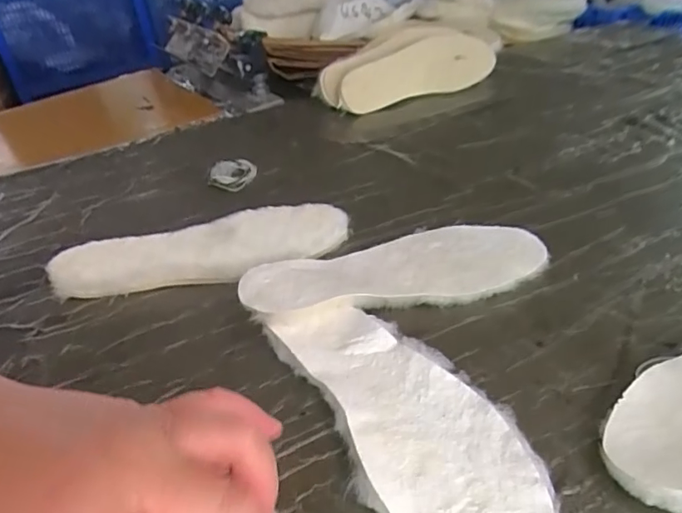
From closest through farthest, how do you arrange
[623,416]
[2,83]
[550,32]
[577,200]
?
[623,416]
[577,200]
[550,32]
[2,83]

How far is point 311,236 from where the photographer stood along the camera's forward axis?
1.668 ft

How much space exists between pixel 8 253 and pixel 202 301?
0.232 metres

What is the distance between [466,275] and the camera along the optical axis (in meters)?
0.465

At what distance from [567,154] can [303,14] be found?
24.92 inches

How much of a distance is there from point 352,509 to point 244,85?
0.761 m

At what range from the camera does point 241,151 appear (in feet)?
2.293

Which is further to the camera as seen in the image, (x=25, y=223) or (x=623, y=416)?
(x=25, y=223)

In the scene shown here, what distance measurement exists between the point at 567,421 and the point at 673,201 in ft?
1.069

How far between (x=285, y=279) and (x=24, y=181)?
1.409ft

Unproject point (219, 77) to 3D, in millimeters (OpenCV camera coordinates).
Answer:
(-222, -326, 955)

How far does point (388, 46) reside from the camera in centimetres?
83.8

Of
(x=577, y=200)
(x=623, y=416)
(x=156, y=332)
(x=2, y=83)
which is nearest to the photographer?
(x=623, y=416)

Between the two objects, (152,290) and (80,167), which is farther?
(80,167)

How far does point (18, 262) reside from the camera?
52.6cm

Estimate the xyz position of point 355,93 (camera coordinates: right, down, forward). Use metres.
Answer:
(0.021, -0.234, 0.756)

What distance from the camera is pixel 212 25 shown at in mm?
892

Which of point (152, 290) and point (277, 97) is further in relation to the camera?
point (277, 97)

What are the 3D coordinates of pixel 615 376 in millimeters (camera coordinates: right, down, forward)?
(199, 86, 379)

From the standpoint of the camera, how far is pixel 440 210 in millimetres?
577

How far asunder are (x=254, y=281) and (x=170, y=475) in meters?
0.254

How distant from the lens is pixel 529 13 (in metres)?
1.040

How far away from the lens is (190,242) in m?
0.507
